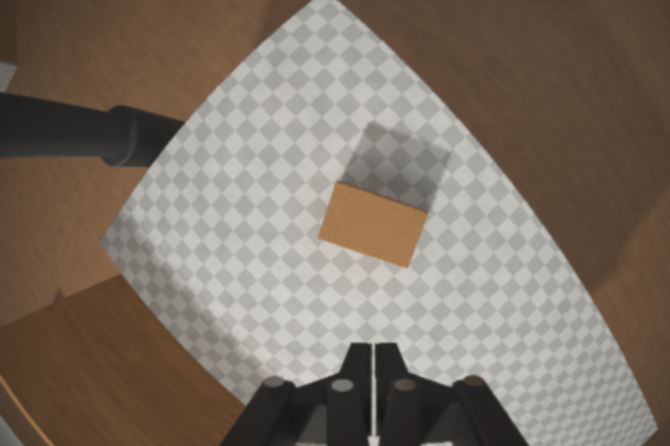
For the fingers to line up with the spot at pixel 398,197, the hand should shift 1.2 inches to the right.
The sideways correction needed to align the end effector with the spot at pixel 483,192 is 5.3 inches to the right.
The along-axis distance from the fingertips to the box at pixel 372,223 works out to 10.0 inches.
